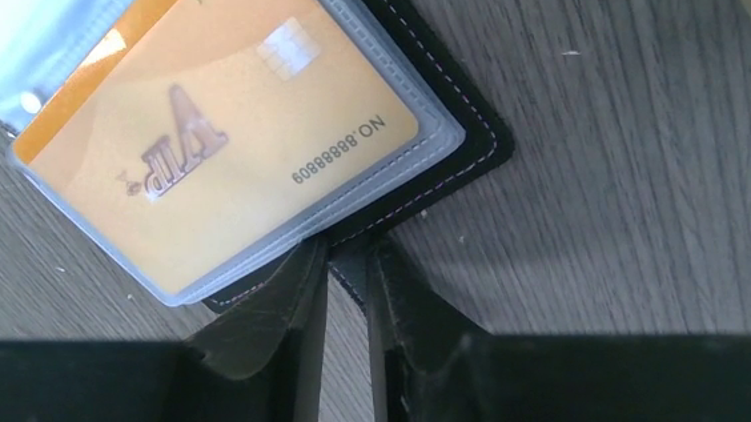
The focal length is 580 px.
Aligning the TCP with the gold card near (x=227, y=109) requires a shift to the left.
